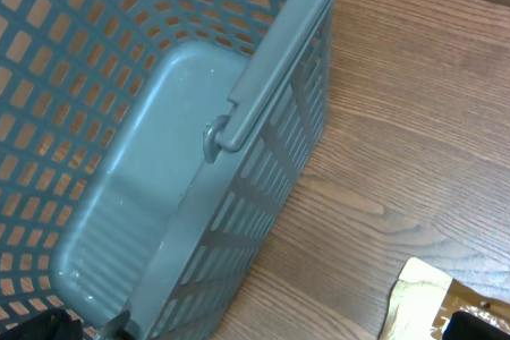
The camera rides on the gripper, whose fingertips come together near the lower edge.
| the gray plastic basket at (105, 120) approach depth from the fingertips | 36cm. |
| the gray plastic basket lateral position vs fingertips | 17cm to the left. |
